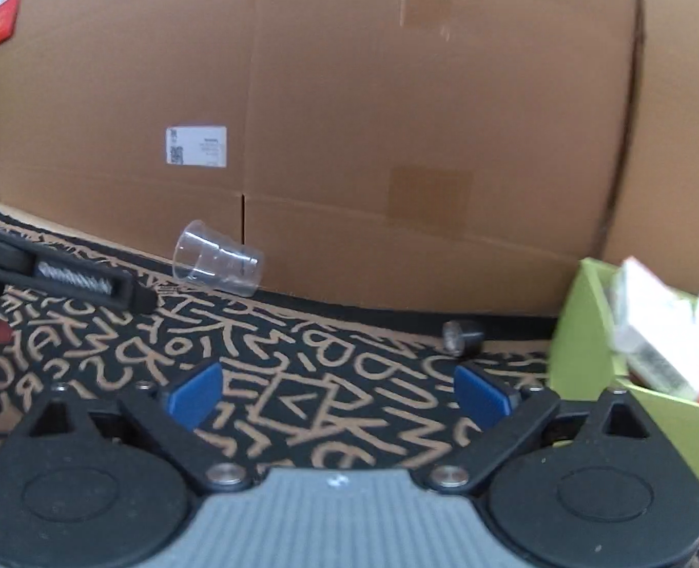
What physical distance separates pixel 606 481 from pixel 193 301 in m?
0.343

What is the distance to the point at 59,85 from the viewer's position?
361 mm

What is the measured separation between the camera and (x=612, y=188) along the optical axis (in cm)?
26.5

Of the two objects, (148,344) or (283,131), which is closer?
(148,344)

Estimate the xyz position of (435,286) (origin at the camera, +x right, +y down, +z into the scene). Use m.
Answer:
(0.079, 0.002, 0.342)

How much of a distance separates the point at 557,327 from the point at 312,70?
0.313 metres

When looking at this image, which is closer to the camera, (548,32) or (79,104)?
(548,32)

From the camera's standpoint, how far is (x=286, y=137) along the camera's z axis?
1.057ft

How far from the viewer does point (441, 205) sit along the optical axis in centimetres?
31.3

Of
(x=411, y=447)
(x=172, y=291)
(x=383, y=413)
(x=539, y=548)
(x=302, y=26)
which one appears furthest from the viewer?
(x=172, y=291)

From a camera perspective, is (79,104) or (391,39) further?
(79,104)

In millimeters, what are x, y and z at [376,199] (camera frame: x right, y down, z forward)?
(24, -73, 325)

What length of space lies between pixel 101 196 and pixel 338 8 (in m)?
0.363

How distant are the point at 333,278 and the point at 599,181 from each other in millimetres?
263

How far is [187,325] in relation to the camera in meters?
0.299

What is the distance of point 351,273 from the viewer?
0.358 meters

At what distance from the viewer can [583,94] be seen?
241mm

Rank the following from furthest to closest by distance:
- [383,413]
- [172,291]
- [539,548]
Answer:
[172,291] → [383,413] → [539,548]

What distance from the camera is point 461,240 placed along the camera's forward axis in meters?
0.320

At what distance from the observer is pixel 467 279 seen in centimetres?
33.2

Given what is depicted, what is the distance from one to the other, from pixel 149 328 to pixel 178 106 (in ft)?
0.742

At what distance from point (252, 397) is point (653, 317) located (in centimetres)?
25.3

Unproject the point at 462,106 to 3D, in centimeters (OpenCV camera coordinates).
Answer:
(9.2, -14.2, 27.5)
